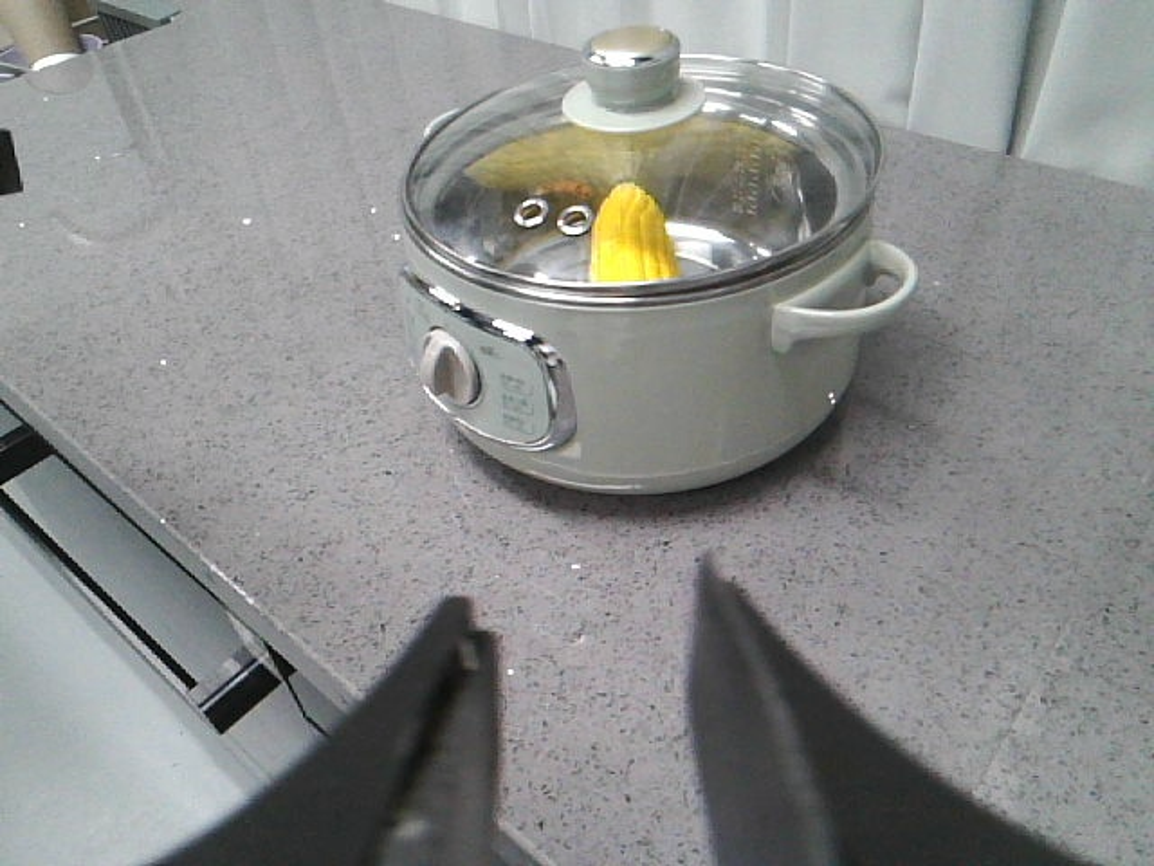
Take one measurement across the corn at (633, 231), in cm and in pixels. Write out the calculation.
Physical size ≈ 4.3 cm
Opposite edges: (592, 231), (666, 231)
Size in the image = 666 − 592 = 74 px
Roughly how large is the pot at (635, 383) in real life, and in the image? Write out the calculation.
Physical size ≈ 22.7 cm
Opposite edges: (407, 327), (871, 200)
Size in the image = √((871 − 407)² + (327 − 200)²) = 481 px
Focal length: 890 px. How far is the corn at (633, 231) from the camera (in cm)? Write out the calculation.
Depth = focal length × physical size / size in the image = 890 × 4.3 / 74 = 51.7 cm
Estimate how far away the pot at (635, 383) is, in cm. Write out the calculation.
Depth = focal length × physical size / size in the image = 890 × 22.7 / 481 = 42.0 cm
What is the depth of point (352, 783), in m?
0.072
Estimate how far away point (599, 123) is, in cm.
41.7
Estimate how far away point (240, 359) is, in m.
0.583
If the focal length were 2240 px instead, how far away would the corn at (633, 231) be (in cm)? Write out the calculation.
Depth = focal length × physical size / size in the image = 2240 × 4.3 / 74 = 130.2 cm
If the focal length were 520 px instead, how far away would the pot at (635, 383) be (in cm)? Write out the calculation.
Depth = focal length × physical size / size in the image = 520 × 22.7 / 481 = 24.5 cm
